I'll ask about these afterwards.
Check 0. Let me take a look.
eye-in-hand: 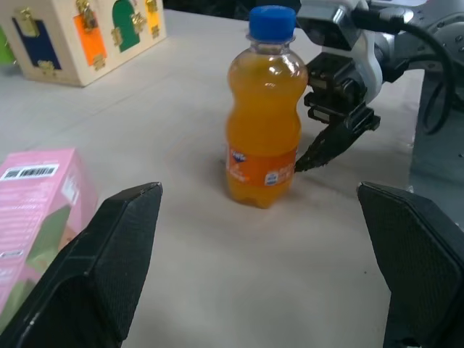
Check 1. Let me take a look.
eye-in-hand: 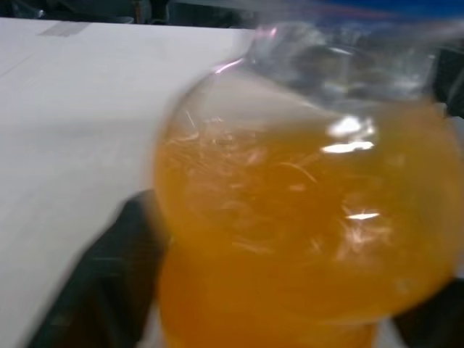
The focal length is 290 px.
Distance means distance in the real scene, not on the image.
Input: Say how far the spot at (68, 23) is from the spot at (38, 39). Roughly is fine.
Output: 10 centimetres
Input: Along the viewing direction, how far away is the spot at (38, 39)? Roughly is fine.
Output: 41 centimetres
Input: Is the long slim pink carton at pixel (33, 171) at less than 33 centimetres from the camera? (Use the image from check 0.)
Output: yep
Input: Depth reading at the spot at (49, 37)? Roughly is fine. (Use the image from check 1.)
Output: 42 centimetres
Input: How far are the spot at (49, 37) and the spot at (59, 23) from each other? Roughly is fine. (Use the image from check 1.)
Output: 9 centimetres
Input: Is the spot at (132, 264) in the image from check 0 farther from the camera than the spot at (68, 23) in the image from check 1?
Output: nope
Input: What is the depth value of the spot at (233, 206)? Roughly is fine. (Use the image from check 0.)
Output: 25 centimetres
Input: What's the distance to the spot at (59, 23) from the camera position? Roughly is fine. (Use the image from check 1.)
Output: 49 centimetres
